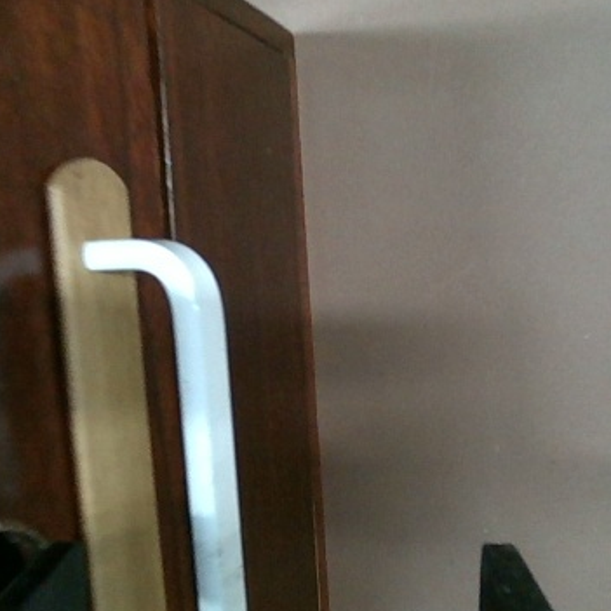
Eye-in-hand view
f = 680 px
Is the handle within a radius of 2 inches around the gripper fingertips? (yes/no) Answer: No
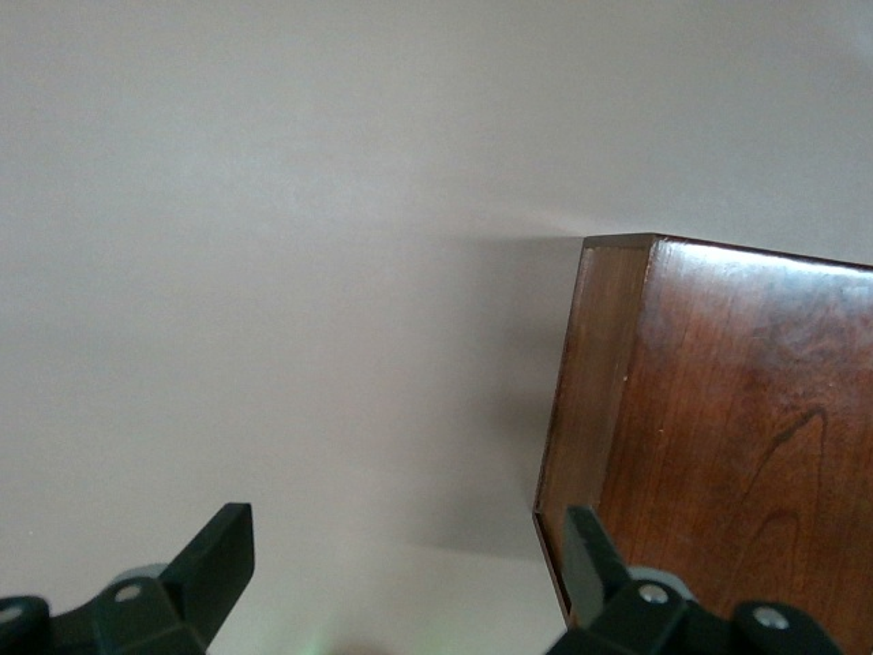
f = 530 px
Is the block within a radius of 30 inches around the gripper fingertips? (yes/no) Answer: Yes
